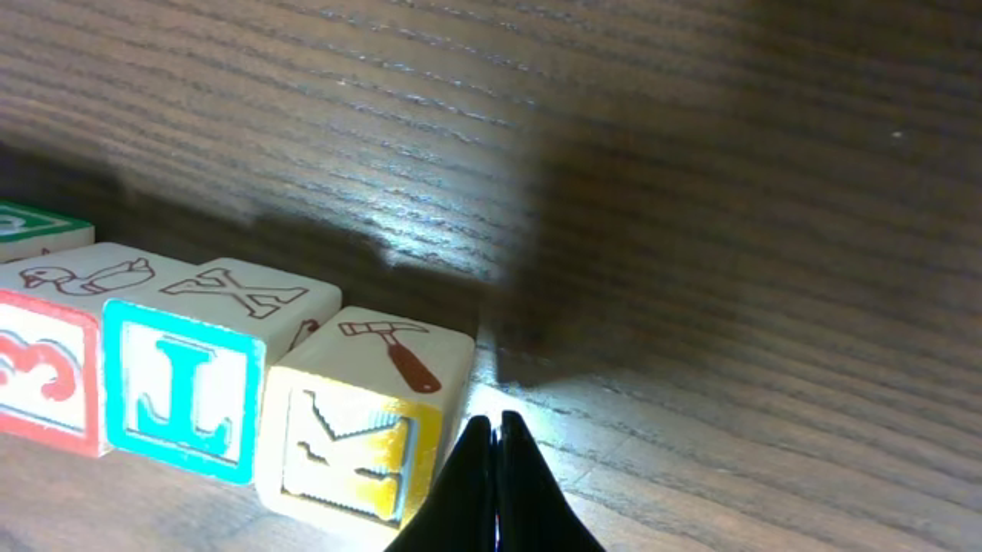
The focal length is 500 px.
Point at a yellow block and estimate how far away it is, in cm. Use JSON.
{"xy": [362, 422], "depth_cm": 7.8}
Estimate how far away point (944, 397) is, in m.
0.09
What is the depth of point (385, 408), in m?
0.08
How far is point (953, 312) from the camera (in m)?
0.09
